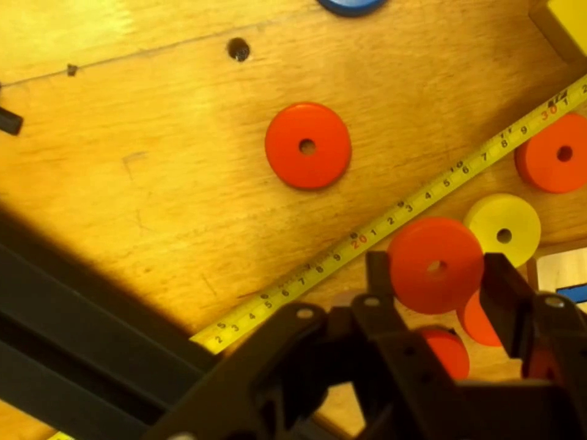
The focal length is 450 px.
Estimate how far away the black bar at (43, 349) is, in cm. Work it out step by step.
Actual span: about 6.7 cm
Edges: (9, 403), (94, 272)
Apparent span = sqrt((94 - 9)^2 + (403 - 272)^2) = 156 px
Distance from the camera = focal length * actual span / apparent span = 450 * 6.7 / 156 = 19.3 cm
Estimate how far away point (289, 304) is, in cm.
12.1
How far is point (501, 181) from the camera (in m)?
0.21
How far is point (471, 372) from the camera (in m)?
0.24
